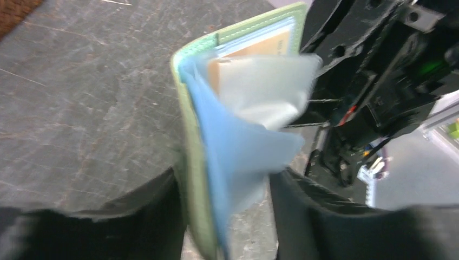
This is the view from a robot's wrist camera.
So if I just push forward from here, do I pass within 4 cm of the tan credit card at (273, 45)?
No.
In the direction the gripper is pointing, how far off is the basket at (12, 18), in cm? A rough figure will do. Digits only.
17
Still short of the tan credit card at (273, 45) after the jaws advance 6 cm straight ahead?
No.
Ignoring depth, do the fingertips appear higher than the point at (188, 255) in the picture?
Yes.
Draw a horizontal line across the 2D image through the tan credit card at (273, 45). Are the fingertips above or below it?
Below.
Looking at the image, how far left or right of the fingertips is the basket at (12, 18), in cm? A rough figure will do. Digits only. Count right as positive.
-23
